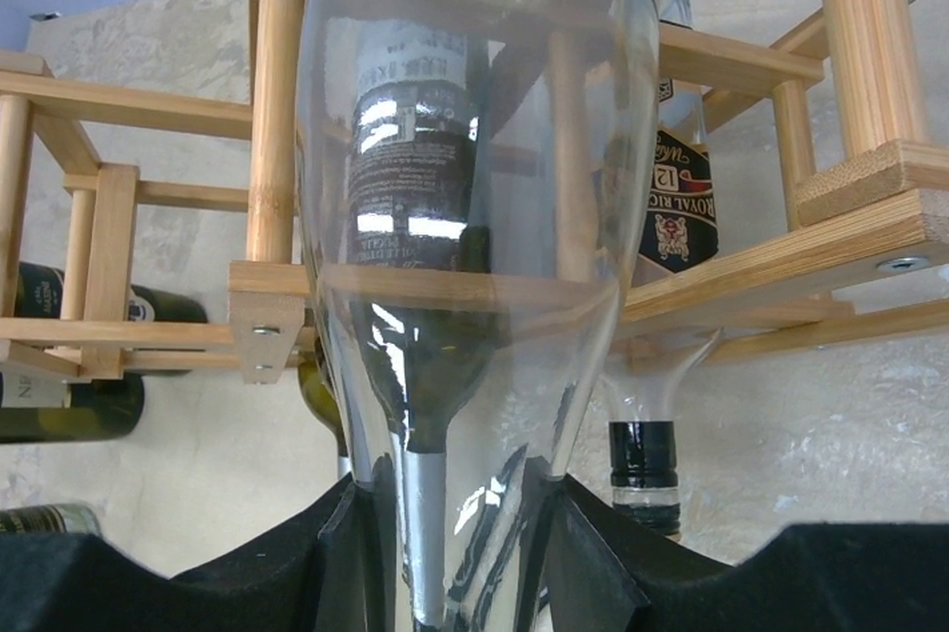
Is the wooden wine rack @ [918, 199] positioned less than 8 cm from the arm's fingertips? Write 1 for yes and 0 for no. 0
